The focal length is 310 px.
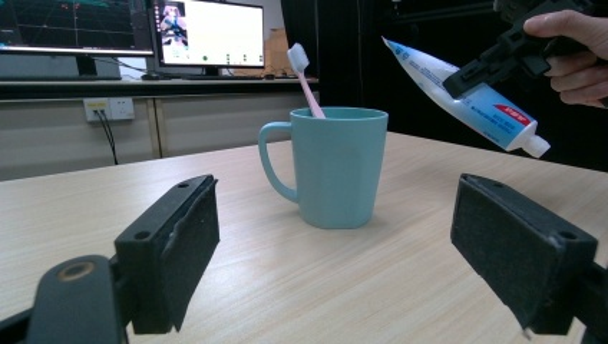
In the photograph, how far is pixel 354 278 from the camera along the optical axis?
21.7cm

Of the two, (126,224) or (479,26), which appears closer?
(126,224)

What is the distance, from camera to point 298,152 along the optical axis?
26.9cm

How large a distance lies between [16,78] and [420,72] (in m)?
1.442

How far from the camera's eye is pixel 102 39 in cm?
147.8

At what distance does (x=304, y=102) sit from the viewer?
190.1 centimetres

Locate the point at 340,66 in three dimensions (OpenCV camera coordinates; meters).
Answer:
(0.179, -0.523, 1.537)

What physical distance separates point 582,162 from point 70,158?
1831 millimetres

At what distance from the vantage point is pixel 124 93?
1.159 metres

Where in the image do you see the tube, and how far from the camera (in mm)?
[471, 98], 326 mm

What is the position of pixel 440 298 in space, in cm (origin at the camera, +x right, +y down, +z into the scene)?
(8.7, 8.1, 19.7)

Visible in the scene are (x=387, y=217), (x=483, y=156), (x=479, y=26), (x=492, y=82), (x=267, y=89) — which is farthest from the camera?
(x=267, y=89)

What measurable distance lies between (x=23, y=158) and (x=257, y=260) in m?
1.336

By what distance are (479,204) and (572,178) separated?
18.38 inches

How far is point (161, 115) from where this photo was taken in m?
1.407

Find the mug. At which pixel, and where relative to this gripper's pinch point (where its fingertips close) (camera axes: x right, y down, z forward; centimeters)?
(337, 168), offset (1.8, -1.1, 14.4)

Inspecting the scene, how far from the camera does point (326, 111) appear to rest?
0.319 metres

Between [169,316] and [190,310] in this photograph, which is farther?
[190,310]

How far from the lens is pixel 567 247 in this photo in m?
0.061
